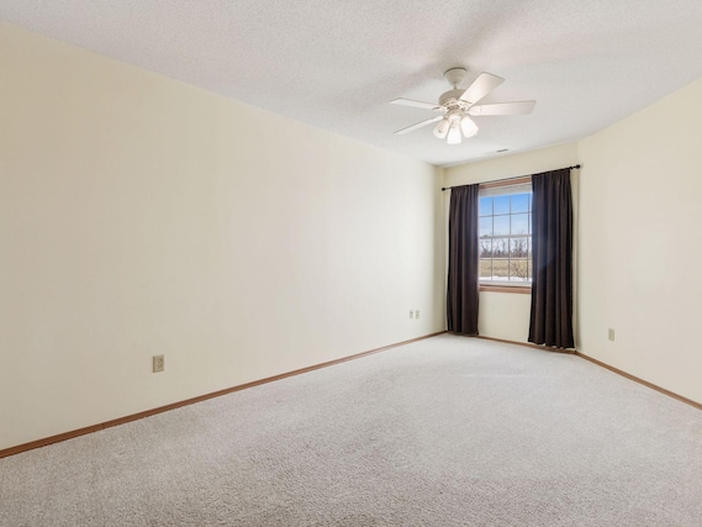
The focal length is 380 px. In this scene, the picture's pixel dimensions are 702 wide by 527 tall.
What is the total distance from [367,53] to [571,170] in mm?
3111

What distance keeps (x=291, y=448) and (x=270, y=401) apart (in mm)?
761

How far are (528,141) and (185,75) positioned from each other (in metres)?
3.54

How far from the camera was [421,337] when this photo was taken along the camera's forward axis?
16.8 ft

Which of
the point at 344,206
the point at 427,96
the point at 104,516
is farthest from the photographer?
the point at 344,206

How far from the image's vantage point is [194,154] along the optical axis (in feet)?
9.63

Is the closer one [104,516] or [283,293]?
[104,516]

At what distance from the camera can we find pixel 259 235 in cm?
335

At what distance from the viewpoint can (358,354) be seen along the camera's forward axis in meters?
4.23

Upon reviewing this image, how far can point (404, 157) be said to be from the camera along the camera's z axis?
4.88 metres

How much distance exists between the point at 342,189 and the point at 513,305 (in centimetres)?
270

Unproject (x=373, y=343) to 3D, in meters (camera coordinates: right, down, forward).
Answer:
(0.26, 0.95, 4.44)

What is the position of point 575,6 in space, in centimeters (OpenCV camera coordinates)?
(117, -134, 195)

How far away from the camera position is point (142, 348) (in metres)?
2.67

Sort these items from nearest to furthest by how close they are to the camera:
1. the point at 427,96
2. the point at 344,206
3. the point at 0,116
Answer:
the point at 0,116
the point at 427,96
the point at 344,206

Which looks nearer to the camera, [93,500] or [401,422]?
[93,500]

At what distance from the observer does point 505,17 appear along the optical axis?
6.69ft

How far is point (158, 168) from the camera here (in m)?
2.75

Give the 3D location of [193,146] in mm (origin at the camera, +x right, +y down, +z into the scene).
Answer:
(-1228, -911, 2930)

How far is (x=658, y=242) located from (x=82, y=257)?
445 cm

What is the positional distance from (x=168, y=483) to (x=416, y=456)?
51.5 inches

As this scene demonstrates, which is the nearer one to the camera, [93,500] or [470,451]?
[93,500]

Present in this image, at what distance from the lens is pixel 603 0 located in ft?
6.25
